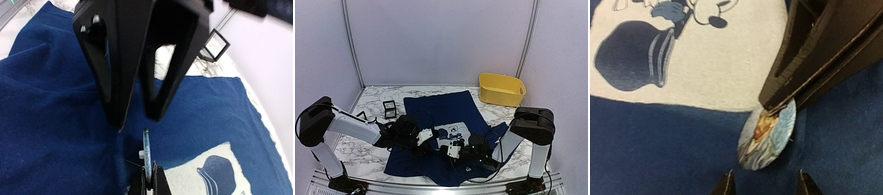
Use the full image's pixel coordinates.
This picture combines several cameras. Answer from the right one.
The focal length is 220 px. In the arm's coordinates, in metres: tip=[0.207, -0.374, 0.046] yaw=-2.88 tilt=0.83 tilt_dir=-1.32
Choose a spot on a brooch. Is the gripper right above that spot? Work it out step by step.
Brooch: pixel (766, 134)
Going straight down, the gripper lands at: (765, 178)
Gap right in the picture ≈ 0.001 m
Gap up in the picture ≈ 0.024 m
Picture right, in the arm's axes = (cos(yaw), sin(yaw)) = (cos(-2.88), sin(-2.88)) = (-0.966, -0.259)
Picture up, in the arm's axes = (-sin(yaw), cos(yaw)) = (0.259, -0.966)
Move = gap right × picture right + gap up × picture up = 0.001 × (-0.966, -0.259) + 0.024 × (0.259, -0.966) = (0.005, -0.023) m
New position = tip + move = (0.207, -0.374) + (0.005, -0.023) = (0.212, -0.397) m
Length of the move = √(0.005² + (-0.023)²) = 0.024 m
Lined up (within 0.02 m)? 0.024 ≥ 0.02, so no
